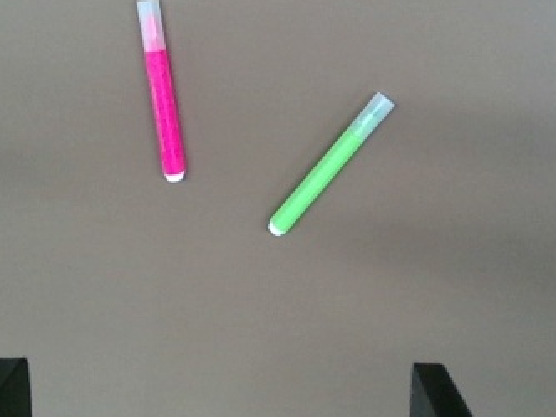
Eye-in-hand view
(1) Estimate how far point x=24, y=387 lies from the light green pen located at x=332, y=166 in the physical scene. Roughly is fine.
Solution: 34 cm
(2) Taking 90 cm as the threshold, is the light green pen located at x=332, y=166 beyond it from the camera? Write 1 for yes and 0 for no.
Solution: 0
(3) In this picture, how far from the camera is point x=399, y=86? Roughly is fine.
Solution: 46 cm
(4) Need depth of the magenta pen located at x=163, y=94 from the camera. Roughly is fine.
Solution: 46 cm
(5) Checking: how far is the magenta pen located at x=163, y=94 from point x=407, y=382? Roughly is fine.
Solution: 31 cm
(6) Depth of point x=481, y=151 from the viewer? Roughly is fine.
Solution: 48 cm
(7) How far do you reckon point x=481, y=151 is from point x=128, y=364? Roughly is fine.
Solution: 33 cm
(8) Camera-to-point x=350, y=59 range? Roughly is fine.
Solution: 46 cm
